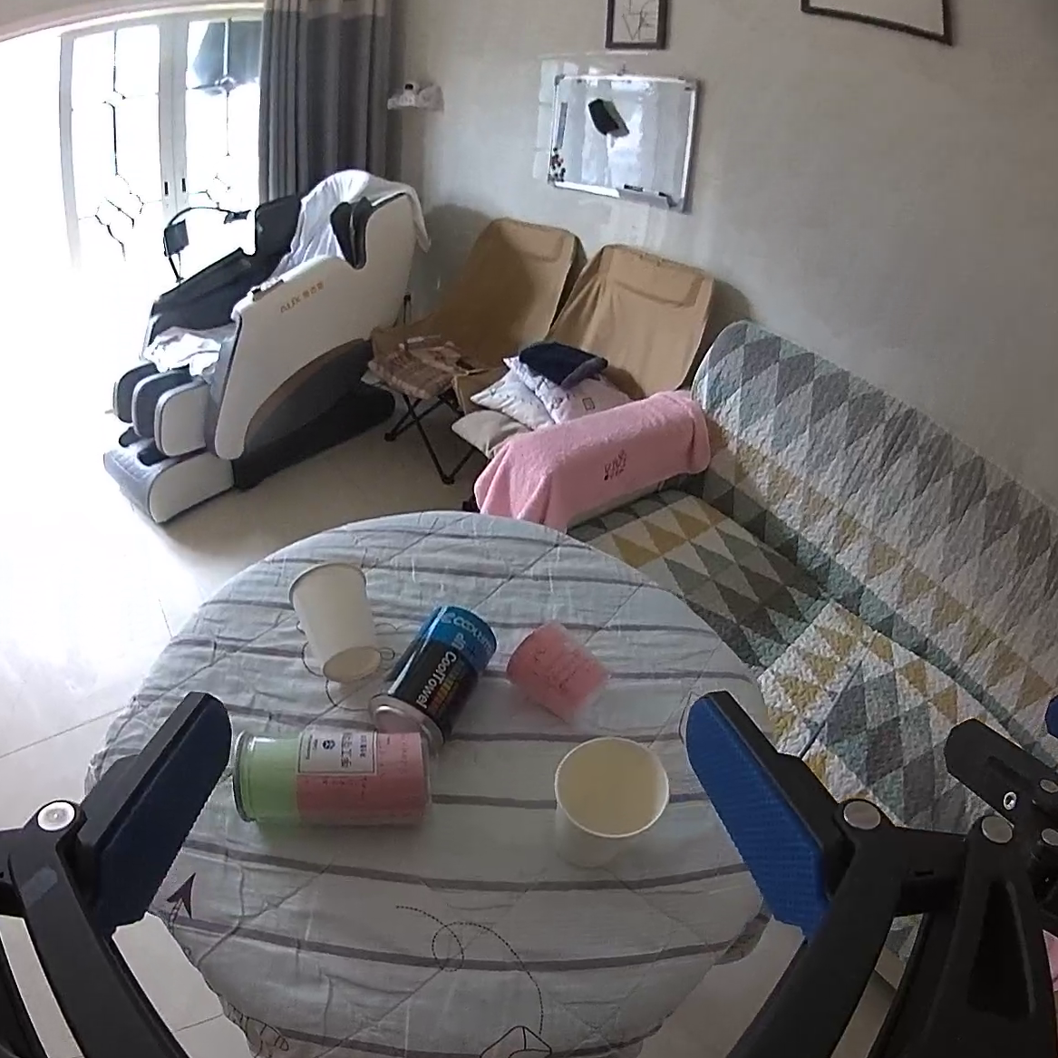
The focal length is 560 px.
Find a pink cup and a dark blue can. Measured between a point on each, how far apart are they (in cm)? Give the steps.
Pink cup: at (556, 670), depth ≈ 42.9 cm
Dark blue can: at (436, 676), depth ≈ 41.3 cm
Offset across the image ≈ 9.4 cm
Depth offset = 42.9 - 41.3 = 1.6 cm
Distance = √(offset across the image² + depth offset²) = √(9.4² + 1.6²) = 9.5 cm
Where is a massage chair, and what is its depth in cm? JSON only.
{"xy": [277, 339], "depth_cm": 167.8}
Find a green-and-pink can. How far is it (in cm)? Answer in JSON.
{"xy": [332, 779], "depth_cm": 33.6}
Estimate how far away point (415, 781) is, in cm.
34.1
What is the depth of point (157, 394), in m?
1.649
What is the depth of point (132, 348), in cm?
236.4
